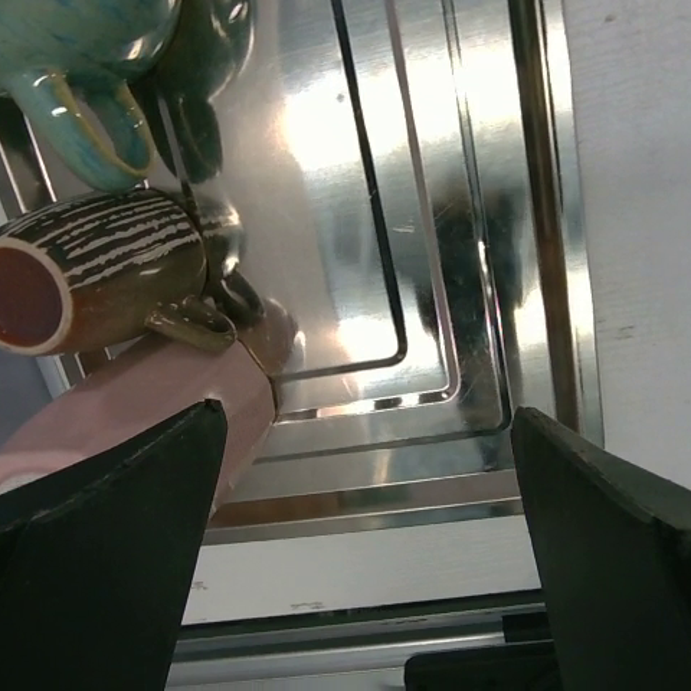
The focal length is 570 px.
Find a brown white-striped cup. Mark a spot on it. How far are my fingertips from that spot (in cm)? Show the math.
Where the fingertips would meet: at (365, 417), depth ≈ 14.9 cm
Brown white-striped cup: at (88, 272), depth ≈ 19.5 cm
Forward = object depth − fingertip depth = 19.5 − 14.9 = 4.6 cm
Right of the fingertips ≈ -9.8 cm
Down from the fingertips ≈ -4.5 cm
Straight-line distance = √(forward² + right² + down²) = √(4.6² + (-9.8)² + (-4.5)²) = 11.7 cm
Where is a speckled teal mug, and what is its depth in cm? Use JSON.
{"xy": [43, 51], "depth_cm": 17.7}
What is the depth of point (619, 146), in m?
0.237
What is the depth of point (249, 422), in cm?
25.9
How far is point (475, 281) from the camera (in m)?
0.259
